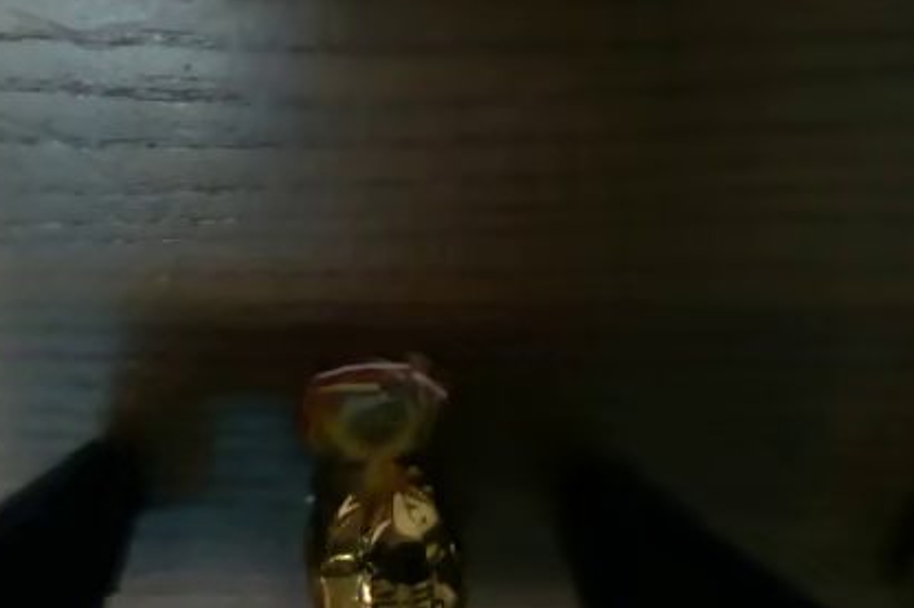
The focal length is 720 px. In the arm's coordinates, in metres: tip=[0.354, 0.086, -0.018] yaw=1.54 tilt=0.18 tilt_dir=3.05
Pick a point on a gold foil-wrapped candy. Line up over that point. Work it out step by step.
Gold foil-wrapped candy: at (379, 505)
Where the gripper would land: (354, 447)
Error right in the image ≈ 0.002 m
Error up in the image ≈ 0.002 m
Image right, in the arm's axes = (cos(yaw), sin(yaw)) = (cos(1.54), sin(1.54)) = (0.031, 1.000)
Image up, in the arm's axes = (-sin(yaw), cos(yaw)) = (-1.000, 0.031)
Move = error right * image right + error up * image up = 0.002 * (0.031, 1.000) + 0.002 * (-1.000, 0.031) = (-0.002, 0.002) m
New position = tip + move = (0.354, 0.086) + (-0.002, 0.002) = (0.352, 0.088) m
Length of the move = sqrt((-0.002)^2 + 0.002^2) = 0.003 m
Already lined up (within 0.02 m)? 0.003 < 0.02, so yes
